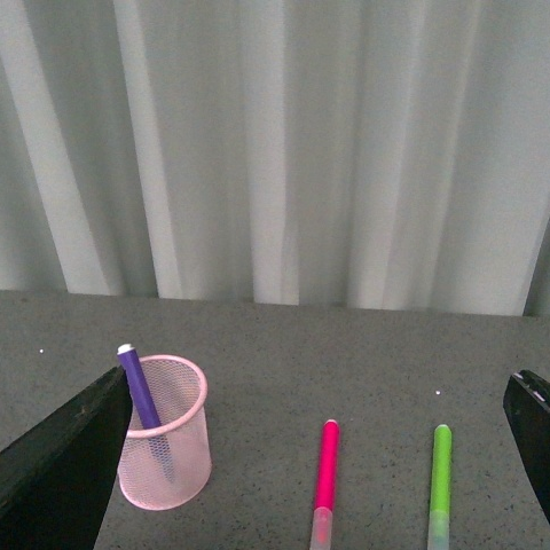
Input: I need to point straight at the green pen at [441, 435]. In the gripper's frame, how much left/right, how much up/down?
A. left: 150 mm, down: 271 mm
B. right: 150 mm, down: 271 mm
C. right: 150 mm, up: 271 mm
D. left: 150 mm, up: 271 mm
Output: B.
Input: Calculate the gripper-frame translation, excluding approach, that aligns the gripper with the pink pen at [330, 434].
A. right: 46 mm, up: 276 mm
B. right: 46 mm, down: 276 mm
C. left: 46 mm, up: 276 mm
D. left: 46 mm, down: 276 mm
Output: B.
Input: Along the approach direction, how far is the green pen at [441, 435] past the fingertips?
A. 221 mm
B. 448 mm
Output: A.
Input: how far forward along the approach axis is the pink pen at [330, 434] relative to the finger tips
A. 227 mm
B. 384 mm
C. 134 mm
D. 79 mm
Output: A.
